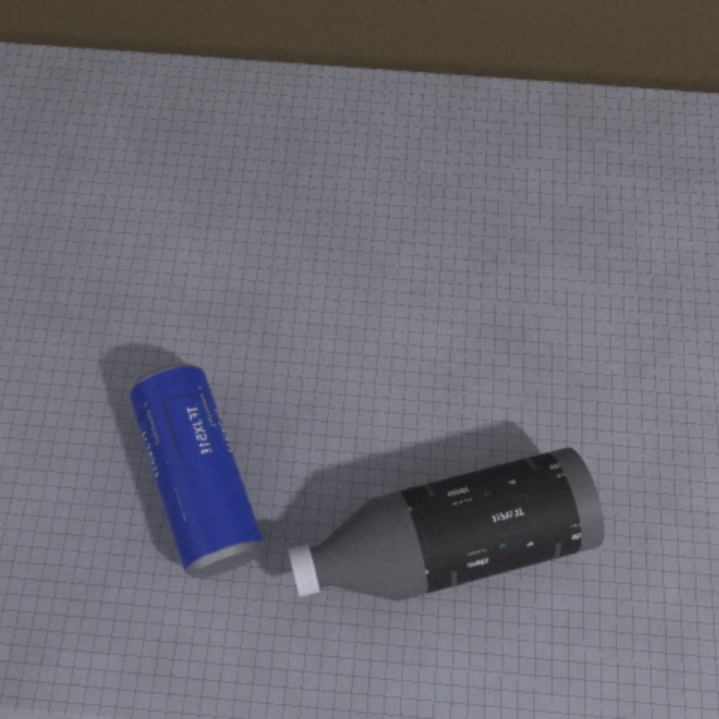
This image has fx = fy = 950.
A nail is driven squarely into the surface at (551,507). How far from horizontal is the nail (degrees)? 78
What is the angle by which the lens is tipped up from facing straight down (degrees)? 22
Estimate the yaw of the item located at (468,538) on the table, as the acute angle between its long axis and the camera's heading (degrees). 71
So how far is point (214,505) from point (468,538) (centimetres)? 16
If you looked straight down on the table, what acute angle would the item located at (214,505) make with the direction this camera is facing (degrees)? 25
